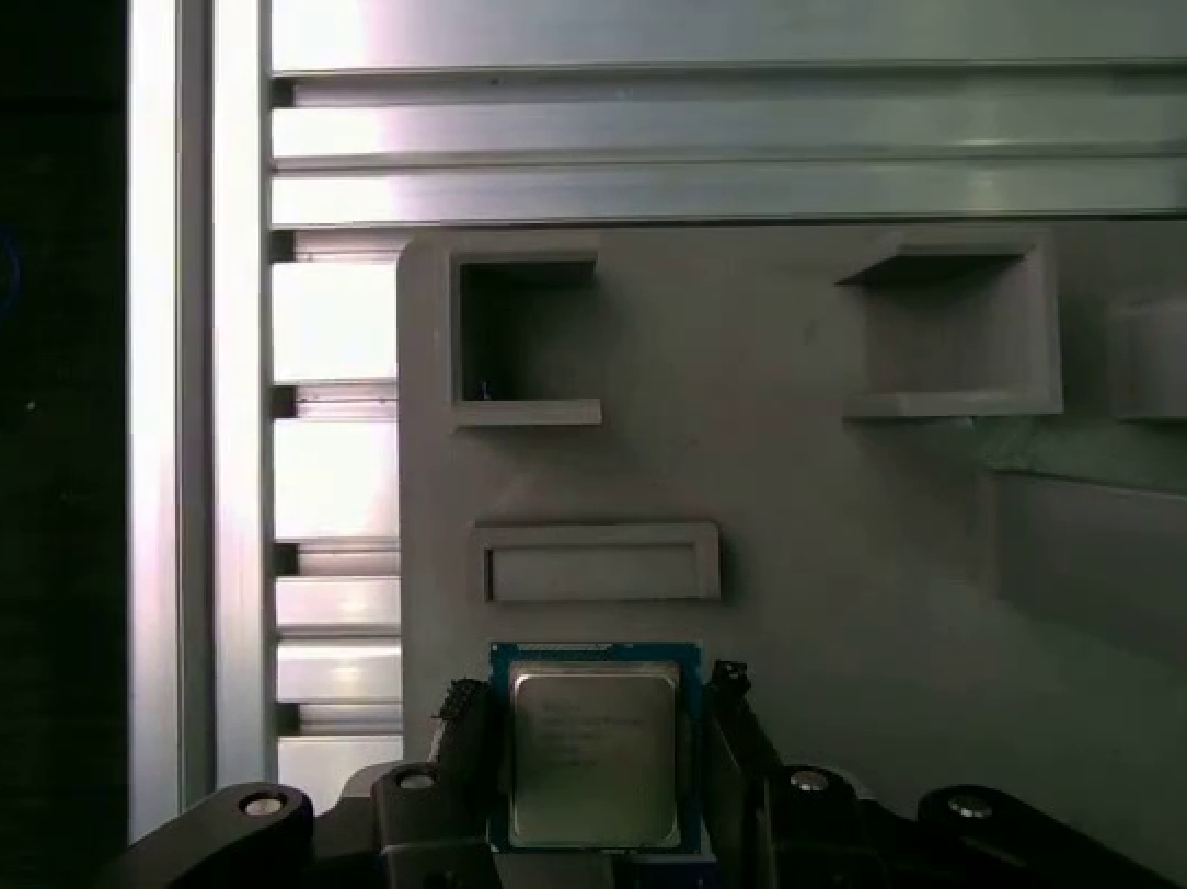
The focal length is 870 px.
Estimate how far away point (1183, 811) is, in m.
0.21
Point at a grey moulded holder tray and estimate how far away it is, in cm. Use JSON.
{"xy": [955, 303], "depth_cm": 20.5}
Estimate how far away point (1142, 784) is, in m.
0.21
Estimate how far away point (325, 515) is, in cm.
22.0
